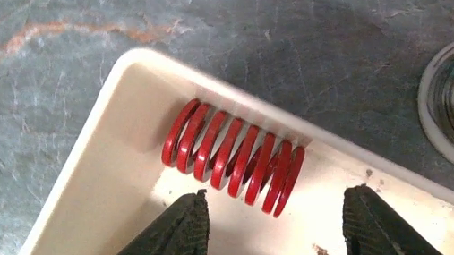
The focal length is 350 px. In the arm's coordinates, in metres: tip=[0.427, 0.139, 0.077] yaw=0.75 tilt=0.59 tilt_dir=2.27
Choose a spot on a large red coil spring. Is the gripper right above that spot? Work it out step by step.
Large red coil spring: pixel (207, 150)
Where the gripper would land: (265, 190)
Error right in the picture ≈ -0.021 m
Error up in the picture ≈ 0.014 m
Picture right, in the arm's axes = (cos(yaw), sin(yaw)) = (cos(0.75), sin(0.75)) = (0.732, 0.682)
Picture up, in the arm's axes = (-sin(yaw), cos(yaw)) = (-0.682, 0.732)
Move = error right · picture right + error up · picture up = -0.021 · (0.732, 0.682) + 0.014 · (-0.682, 0.732) = (-0.025, -0.004) m
Target = tip + move = (0.427, 0.139) + (-0.025, -0.004) = (0.402, 0.135) m
Distance to move = √((-0.025)² + (-0.004)²) = 0.025 m
Lined up (within 0.02 m)? 0.025 ≥ 0.02, so no
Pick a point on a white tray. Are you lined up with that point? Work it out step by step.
White tray: pixel (114, 186)
Where the gripper would land: (265, 190)
Error right in the picture ≈ -0.052 m
Error up in the picture ≈ 0.003 m
Picture right, in the arm's axes = (cos(yaw), sin(yaw)) = (cos(0.75), sin(0.75)) = (0.732, 0.682)
Picture up, in the arm's axes = (-sin(yaw), cos(yaw)) = (-0.682, 0.732)
Move = error right · picture right + error up · picture up = -0.052 · (0.732, 0.682) + 0.003 · (-0.682, 0.732) = (-0.040, -0.033) m
Target = tip + move = (0.427, 0.139) + (-0.040, -0.033) = (0.387, 0.106) m
Distance to move = √((-0.040)² + (-0.033)²) = 0.052 m
Lined up (within 0.02 m)? 0.052 ≥ 0.02, so no
